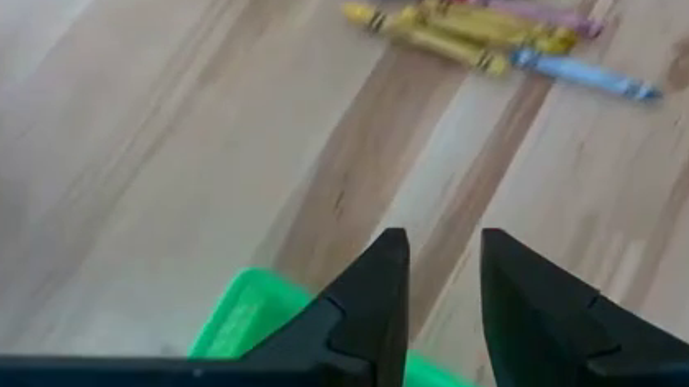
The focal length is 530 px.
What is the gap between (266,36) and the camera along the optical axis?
0.274 metres

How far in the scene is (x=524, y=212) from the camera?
0.273 m

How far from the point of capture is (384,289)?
0.076m

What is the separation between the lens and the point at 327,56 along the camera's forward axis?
0.275 meters

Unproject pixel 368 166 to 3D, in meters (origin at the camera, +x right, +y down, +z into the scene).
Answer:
(0.013, -0.014, 0.270)

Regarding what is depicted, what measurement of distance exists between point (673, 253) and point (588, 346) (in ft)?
0.868

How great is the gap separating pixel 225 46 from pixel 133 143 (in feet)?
0.213

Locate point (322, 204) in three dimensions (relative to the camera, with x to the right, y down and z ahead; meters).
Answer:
(-0.010, 0.005, 0.266)

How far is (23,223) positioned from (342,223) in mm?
144

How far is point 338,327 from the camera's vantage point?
6.6 cm

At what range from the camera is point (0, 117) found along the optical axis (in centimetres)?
26.1

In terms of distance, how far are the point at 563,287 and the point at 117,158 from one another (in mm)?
235

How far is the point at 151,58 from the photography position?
0.882 feet

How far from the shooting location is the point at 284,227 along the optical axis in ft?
0.865

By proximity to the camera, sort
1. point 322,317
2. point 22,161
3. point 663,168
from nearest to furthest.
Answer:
point 322,317 → point 22,161 → point 663,168

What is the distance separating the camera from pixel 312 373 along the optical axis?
0.036 m

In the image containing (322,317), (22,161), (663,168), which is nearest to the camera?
(322,317)

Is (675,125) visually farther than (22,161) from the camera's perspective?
Yes

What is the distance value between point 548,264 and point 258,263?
193mm

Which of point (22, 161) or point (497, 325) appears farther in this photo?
point (22, 161)

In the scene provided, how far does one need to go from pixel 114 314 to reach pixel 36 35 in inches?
5.45

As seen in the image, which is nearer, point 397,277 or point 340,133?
point 397,277

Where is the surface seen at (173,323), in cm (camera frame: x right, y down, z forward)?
(-7.7, 5.9, 25.5)
